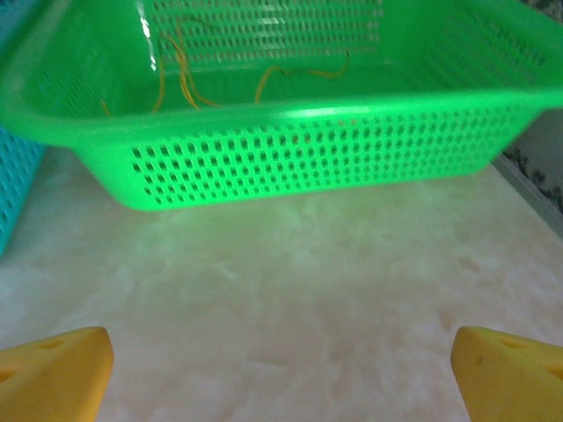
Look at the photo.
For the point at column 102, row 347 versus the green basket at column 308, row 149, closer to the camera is the point at column 102, row 347.
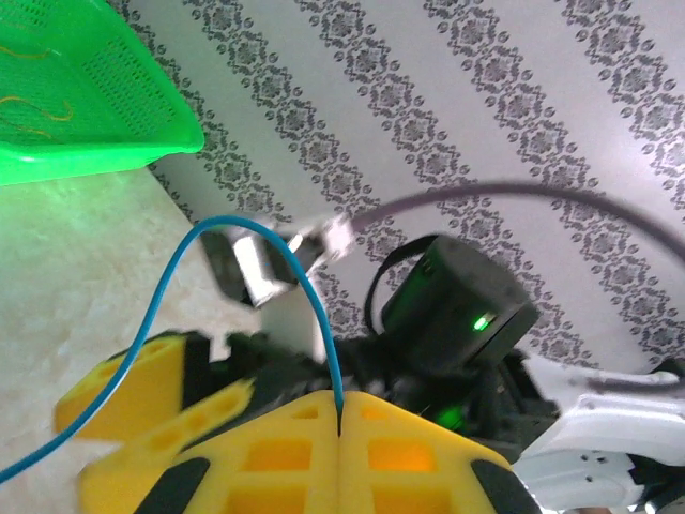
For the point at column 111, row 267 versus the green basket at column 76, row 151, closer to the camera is the green basket at column 76, row 151.
